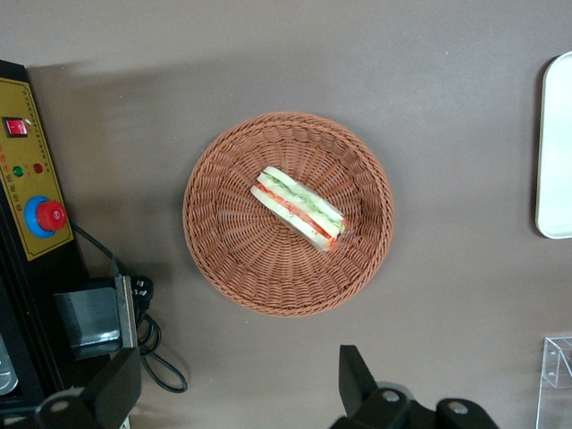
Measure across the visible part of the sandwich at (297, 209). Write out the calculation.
Physical size ≈ 5.2 cm
Edges: (287, 223), (312, 192)
Size in the image = √((312 - 287)² + (223 - 192)²) = 40 px
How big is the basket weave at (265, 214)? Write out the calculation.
Physical size ≈ 29.0 cm
Edges: (183, 214), (392, 214)
Size in the image = 392 - 183 = 209 px
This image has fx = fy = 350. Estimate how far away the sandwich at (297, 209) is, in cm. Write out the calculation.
Distance = focal length × physical size / size in the image = 350 × 5.2 / 40 = 45.5 cm
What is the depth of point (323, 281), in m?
0.54
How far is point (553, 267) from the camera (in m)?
0.55
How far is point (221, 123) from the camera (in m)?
0.51
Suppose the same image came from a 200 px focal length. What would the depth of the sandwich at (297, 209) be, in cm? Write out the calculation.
Distance = focal length × physical size / size in the image = 200 × 5.2 / 40 = 26.0 cm
